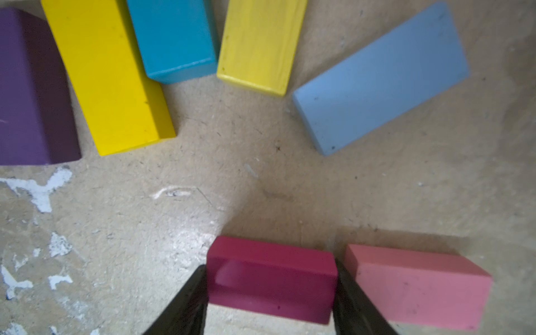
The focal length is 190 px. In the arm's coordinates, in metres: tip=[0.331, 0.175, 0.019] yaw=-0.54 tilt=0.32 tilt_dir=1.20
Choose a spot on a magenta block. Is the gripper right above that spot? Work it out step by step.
Magenta block: at (271, 279)
Going straight down, the gripper lands at: (267, 274)
Error right in the image ≈ 0.003 m
Error up in the image ≈ 0.005 m (as if seen from straight overhead; perspective puts the point's pixel below the landing spot)
Image right, in the arm's axes = (cos(yaw), sin(yaw)) = (cos(-0.54), sin(-0.54)) = (0.858, -0.514)
Image up, in the arm's axes = (-sin(yaw), cos(yaw)) = (0.514, 0.858)
Move = error right × image right + error up × image up = 0.003 × (0.858, -0.514) + 0.005 × (0.514, 0.858) = (0.005, 0.003) m
Goal = tip + move = (0.331, 0.175) + (0.005, 0.003) = (0.336, 0.178) m
Distance to move = √(0.005² + 0.003²) = 0.006 m
Lined up (within 0.02 m)? 0.006 < 0.02, so yes
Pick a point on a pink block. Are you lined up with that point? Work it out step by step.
Pink block: at (417, 287)
Going straight down, the gripper lands at: (267, 274)
Error right in the image ≈ 0.070 m
Error up in the image ≈ 0.000 m
Image right, in the arm's axes = (cos(yaw), sin(yaw)) = (cos(-0.54), sin(-0.54)) = (0.858, -0.514)
Image up, in the arm's axes = (-sin(yaw), cos(yaw)) = (0.514, 0.858)
Move = error right × image right + error up × image up = 0.070 × (0.858, -0.514) + 0.000 × (0.514, 0.858) = (0.060, -0.036) m
Goal = tip + move = (0.331, 0.175) + (0.060, -0.036) = (0.391, 0.139) m
Distance to move = √(0.060² + (-0.036)²) = 0.070 m
Lined up (within 0.02 m)? 0.070 ≥ 0.02, so no
